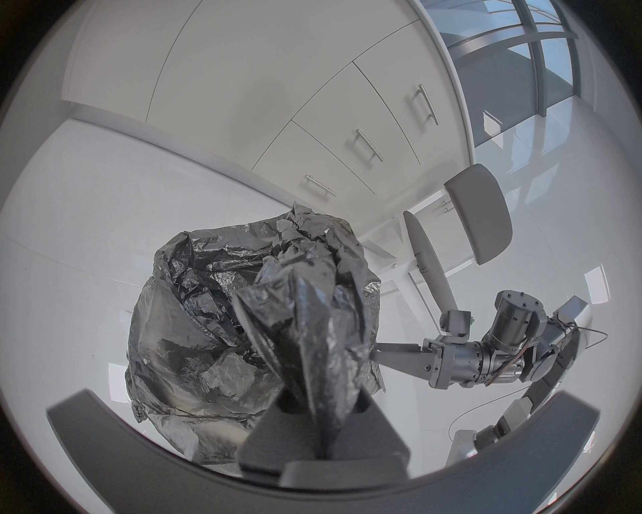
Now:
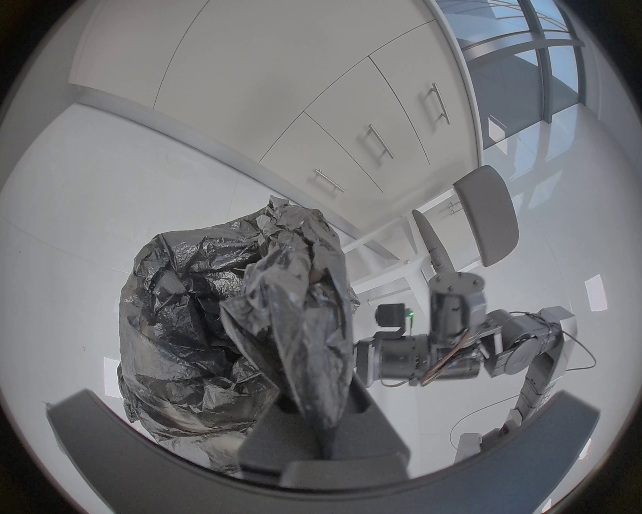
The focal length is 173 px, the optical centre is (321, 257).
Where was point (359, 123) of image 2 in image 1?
[347, 128]
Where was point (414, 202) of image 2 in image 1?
[406, 203]
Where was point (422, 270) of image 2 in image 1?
[409, 273]
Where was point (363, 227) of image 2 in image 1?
[357, 228]
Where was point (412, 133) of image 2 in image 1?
[401, 135]
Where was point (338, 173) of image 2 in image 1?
[329, 177]
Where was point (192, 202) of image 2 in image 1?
[188, 212]
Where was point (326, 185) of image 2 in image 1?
[318, 189]
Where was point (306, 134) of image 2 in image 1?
[295, 142]
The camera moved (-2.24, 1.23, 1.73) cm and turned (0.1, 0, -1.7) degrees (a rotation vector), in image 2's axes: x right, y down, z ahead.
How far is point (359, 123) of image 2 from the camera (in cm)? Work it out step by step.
Same point in image 1: (347, 128)
Lens distortion: too large to triangulate
Depth ≈ 41.3 cm
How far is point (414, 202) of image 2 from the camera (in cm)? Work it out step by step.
Same point in image 1: (406, 203)
Lens distortion: too large to triangulate
Depth ≈ 74.8 cm
